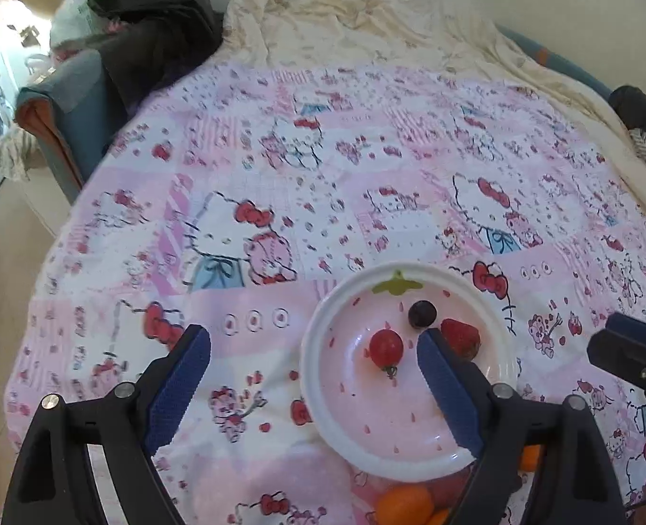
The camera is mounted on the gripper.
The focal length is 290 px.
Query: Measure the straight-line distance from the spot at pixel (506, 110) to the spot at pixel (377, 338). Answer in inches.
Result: Taking depth into account, the spot at pixel (506, 110) and the spot at pixel (377, 338) are 27.3 in apart.
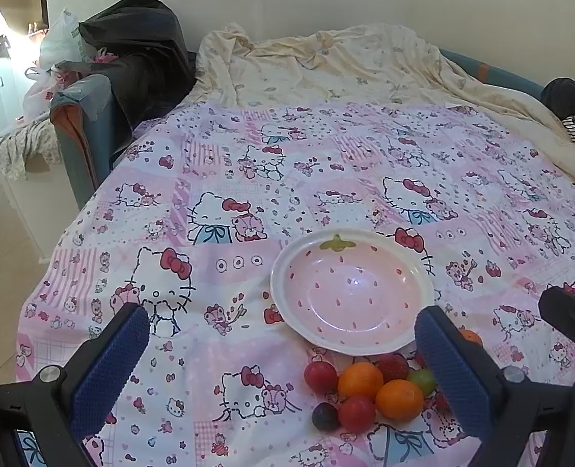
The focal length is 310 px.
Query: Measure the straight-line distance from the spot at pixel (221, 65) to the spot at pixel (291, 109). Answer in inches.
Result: Taking depth into account, the spot at pixel (221, 65) and the spot at pixel (291, 109) are 21.8 in apart.
